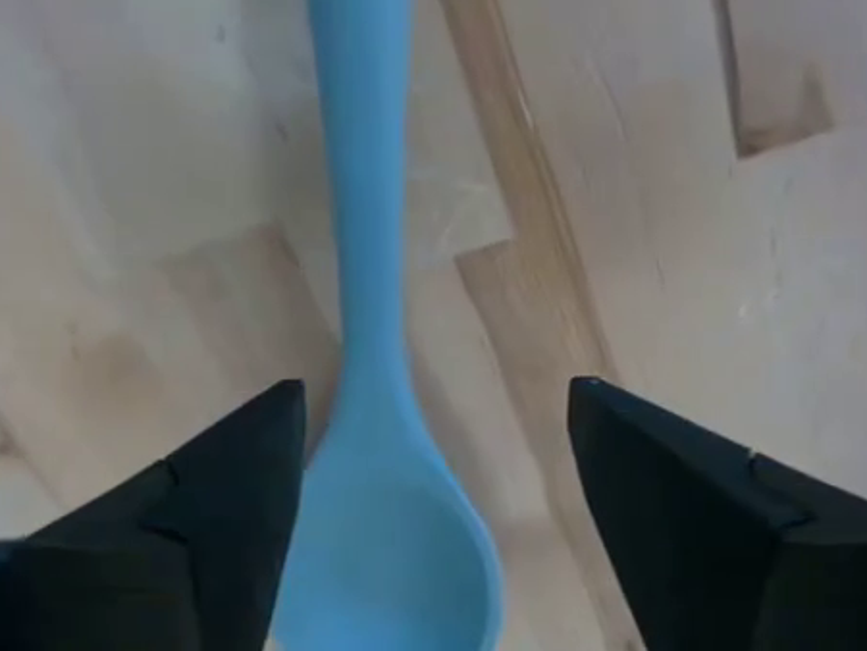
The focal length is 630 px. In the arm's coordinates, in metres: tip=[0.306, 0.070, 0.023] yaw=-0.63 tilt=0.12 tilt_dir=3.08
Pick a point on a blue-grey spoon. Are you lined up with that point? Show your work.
Blue-grey spoon: pixel (365, 347)
Going straight down, the gripper lands at: (455, 335)
Gap right in the picture ≈ -0.018 m
Gap up in the picture ≈ 0.001 m
Picture right, in the arm's axes = (cos(yaw), sin(yaw)) = (cos(-0.63), sin(-0.63)) = (0.808, -0.589)
Picture up, in the arm's axes = (-sin(yaw), cos(yaw)) = (0.589, 0.808)
Move = gap right · picture right + gap up · picture up = -0.018 · (0.808, -0.589) + 0.001 · (0.589, 0.808) = (-0.014, 0.011) m
Goal = tip + move = (0.306, 0.070) + (-0.014, 0.011) = (0.292, 0.081) m
Distance to move = √((-0.014)² + 0.011²) = 0.018 m
Lined up (within 0.02 m)? 0.018 < 0.02, so yes
